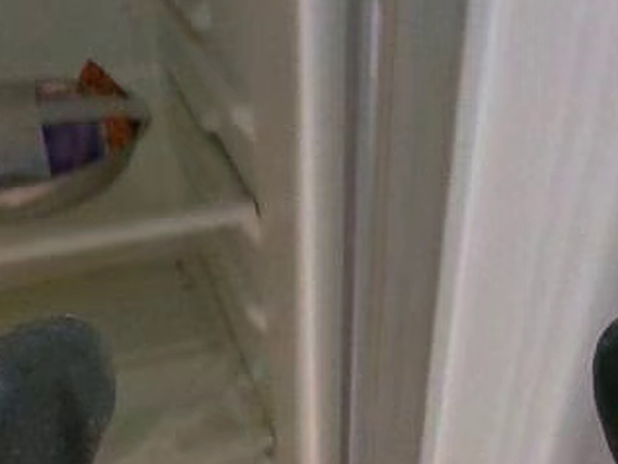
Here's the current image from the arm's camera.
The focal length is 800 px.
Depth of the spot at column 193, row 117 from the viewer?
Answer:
51.3 centimetres
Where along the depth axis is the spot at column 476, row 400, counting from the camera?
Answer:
28.7 centimetres
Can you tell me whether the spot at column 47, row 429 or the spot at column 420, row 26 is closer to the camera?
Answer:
the spot at column 47, row 429
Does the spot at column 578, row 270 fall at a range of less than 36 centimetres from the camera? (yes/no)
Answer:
yes
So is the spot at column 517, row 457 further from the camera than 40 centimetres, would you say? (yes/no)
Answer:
no
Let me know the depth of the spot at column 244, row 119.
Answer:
41.9 centimetres
